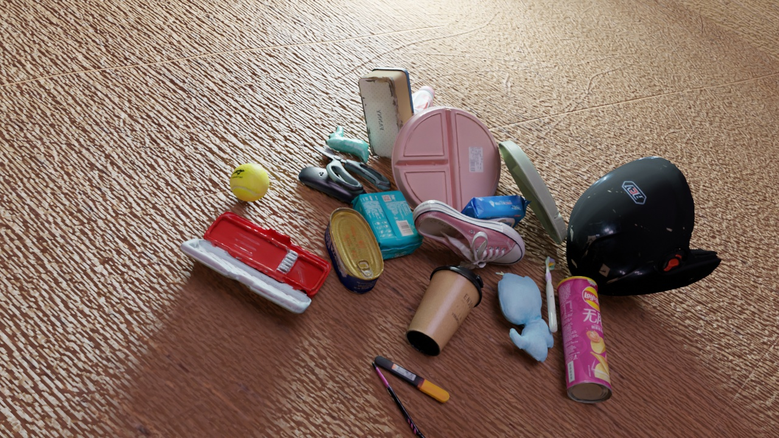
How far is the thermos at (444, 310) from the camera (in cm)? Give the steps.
Edge pixels: (464, 267), (427, 355)
Real size across the line of sight ≈ 15.3 cm
Apparent size = √((464 - 427)² + (355 - 267)²) = 95 px
Focal length ≈ 560 px
Distance = focal length × real size / apparent size = 560 × 15.3 / 95 = 90.2 cm
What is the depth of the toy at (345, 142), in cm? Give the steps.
Edge pixels: (330, 134), (368, 158)
Real size across the line of sight ≈ 9.1 cm
Apparent size = √((368 - 330)² + (158 - 134)²) = 45 px
Distance = focal length × real size / apparent size = 560 × 9.1 / 45 = 113.2 cm
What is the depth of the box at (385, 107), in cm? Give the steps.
Edge pixels: (376, 67), (391, 156)
Real size across the line of sight ≈ 17.6 cm
Apparent size = √((391 - 376)² + (156 - 67)²) = 90 px
Distance = focal length × real size / apparent size = 560 × 17.6 / 90 = 109.5 cm
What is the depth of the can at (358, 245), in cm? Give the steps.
Edge pixels: (336, 208), (370, 290)
Real size across the line of sight ≈ 14.8 cm
Apparent size = √((370 - 336)² + (290 - 208)²) = 89 px
Distance = focal length × real size / apparent size = 560 × 14.8 / 89 = 93.1 cm
